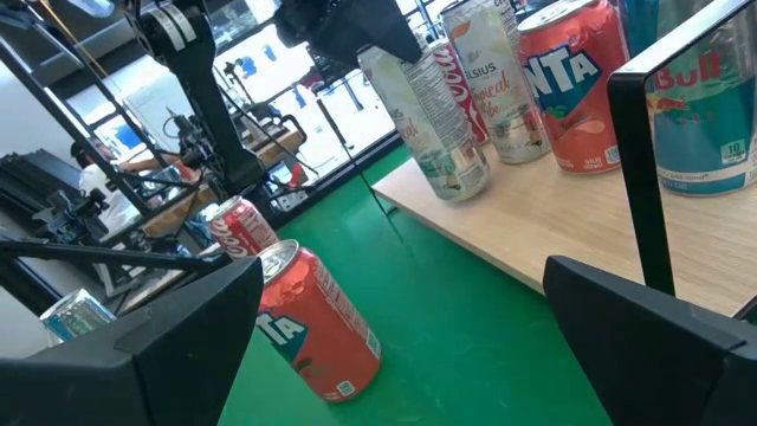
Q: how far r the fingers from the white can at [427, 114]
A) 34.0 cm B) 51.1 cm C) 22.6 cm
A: C) 22.6 cm
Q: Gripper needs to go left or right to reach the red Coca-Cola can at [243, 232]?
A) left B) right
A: A) left
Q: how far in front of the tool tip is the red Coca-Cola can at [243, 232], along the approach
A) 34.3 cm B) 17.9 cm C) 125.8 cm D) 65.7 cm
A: A) 34.3 cm
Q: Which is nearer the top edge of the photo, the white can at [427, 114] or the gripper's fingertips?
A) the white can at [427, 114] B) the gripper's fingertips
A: A) the white can at [427, 114]
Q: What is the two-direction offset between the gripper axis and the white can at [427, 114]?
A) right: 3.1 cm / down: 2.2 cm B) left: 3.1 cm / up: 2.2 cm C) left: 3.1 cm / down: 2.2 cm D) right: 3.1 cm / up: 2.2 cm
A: D) right: 3.1 cm / up: 2.2 cm
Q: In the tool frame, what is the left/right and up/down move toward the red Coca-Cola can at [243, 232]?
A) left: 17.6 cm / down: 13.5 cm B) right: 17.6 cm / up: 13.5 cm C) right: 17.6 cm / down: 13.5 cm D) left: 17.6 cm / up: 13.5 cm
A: A) left: 17.6 cm / down: 13.5 cm
